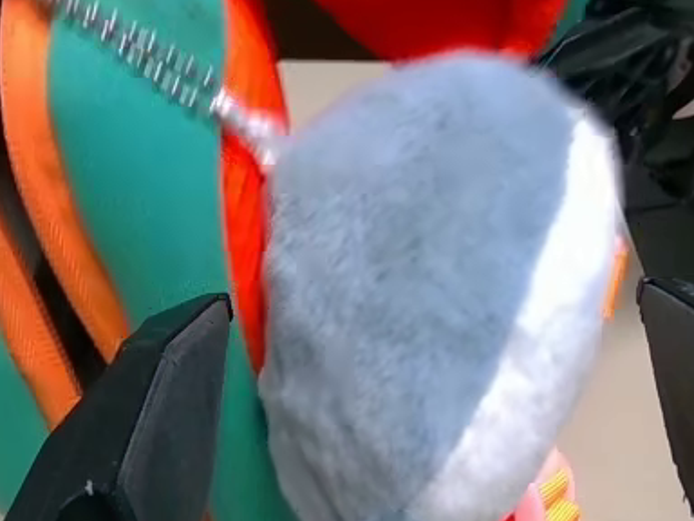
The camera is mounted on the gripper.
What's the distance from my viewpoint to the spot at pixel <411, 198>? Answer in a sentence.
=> Measured from the camera, the spot at pixel <411, 198> is 0.108 m away.
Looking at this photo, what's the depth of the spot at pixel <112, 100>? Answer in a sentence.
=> The spot at pixel <112, 100> appears at a camera distance of 0.126 m.
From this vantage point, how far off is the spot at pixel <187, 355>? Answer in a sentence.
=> In camera coordinates, the spot at pixel <187, 355> has a depth of 0.103 m.
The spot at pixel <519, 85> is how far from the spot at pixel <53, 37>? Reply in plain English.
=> Straight-line distance, the spot at pixel <53, 37> to the spot at pixel <519, 85>: 0.080 m.
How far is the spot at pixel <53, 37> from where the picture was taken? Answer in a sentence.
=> Seen from the camera, the spot at pixel <53, 37> lies at a depth of 0.127 m.
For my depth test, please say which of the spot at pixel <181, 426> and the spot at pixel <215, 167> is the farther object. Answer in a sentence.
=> Out of the spot at pixel <181, 426> and the spot at pixel <215, 167>, the one further from the camera is the spot at pixel <215, 167>.
